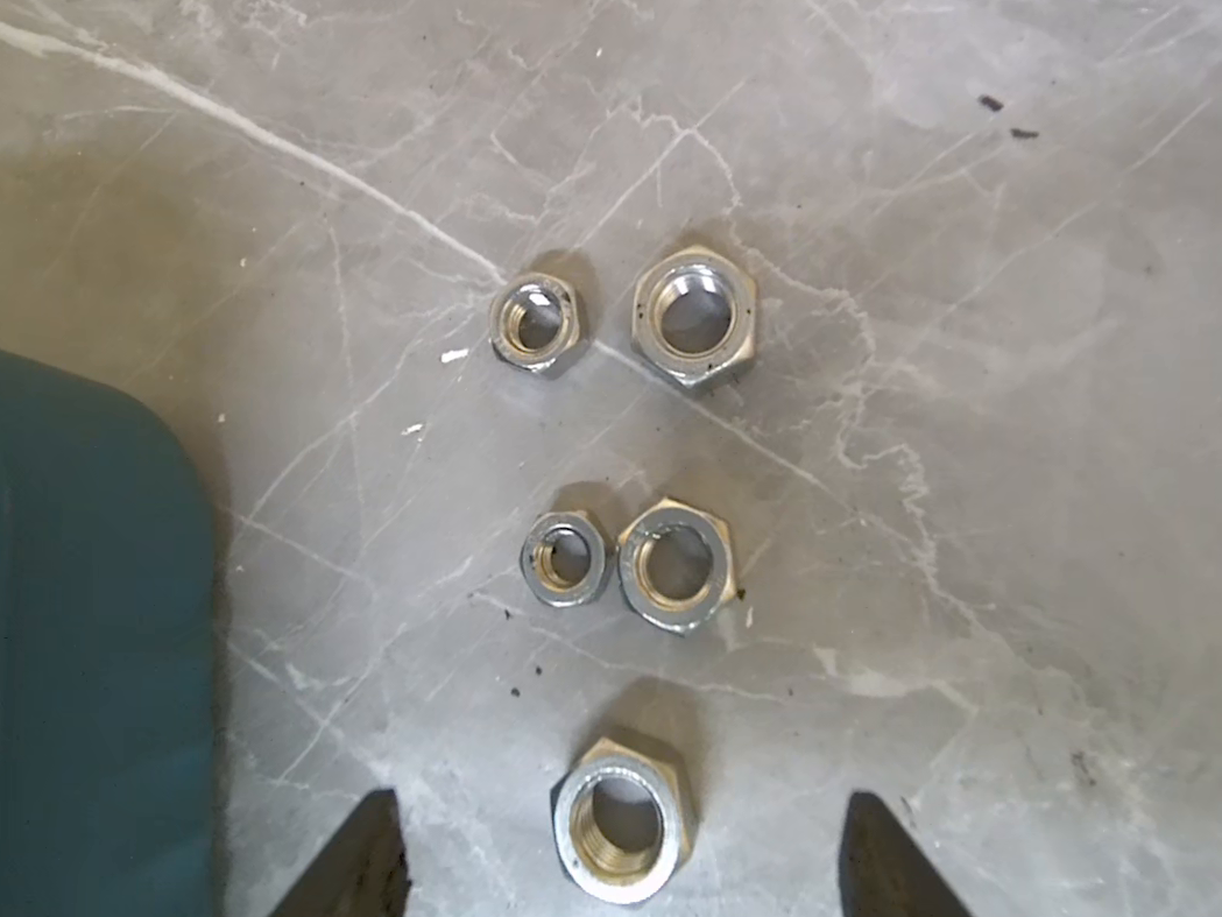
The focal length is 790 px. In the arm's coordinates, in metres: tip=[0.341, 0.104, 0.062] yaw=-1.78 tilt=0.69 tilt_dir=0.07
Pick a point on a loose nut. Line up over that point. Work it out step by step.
Loose nut: at (617, 827)
Spot straight below the gripper: (677, 731)
Error right in the image: about -0.011 m
Error up in the image: about -0.016 m
Image right, in the arm's axes = (cos(yaw), sin(yaw)) = (cos(-1.78), sin(-1.78)) = (-0.208, -0.978)
Image up, in the arm's axes = (-sin(yaw), cos(yaw)) = (0.978, -0.208)
Move = error right * image right + error up * image up = -0.011 * (-0.208, -0.978) + (-0.016) * (0.978, -0.208) = (-0.013, 0.014) m
New position = tip + move = (0.341, 0.104) + (-0.013, 0.014) = (0.328, 0.118) m
Distance to move = sqrt((-0.013)^2 + 0.014^2) = 0.019 m
Lined up to begin with (within 0.02 m)? 0.019 < 0.02, so yes
